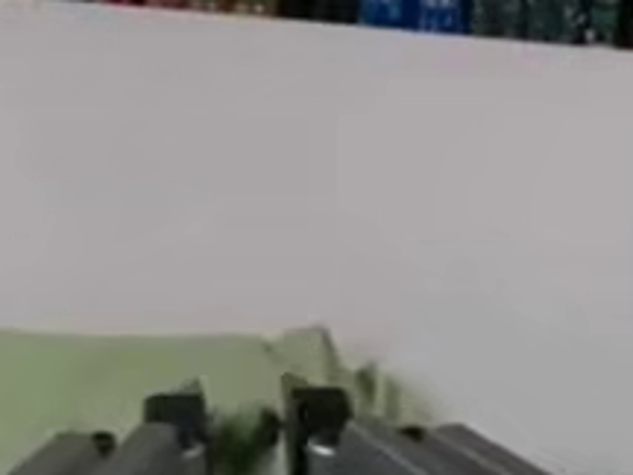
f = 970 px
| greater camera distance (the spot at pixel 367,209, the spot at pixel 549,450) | The spot at pixel 367,209. |
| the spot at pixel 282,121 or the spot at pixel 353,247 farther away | The spot at pixel 282,121. |
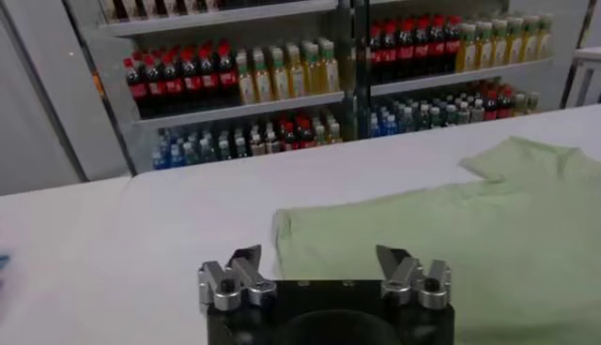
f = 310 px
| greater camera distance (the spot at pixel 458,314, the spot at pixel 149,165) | The spot at pixel 149,165. |
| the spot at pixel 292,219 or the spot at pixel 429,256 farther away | The spot at pixel 292,219. |
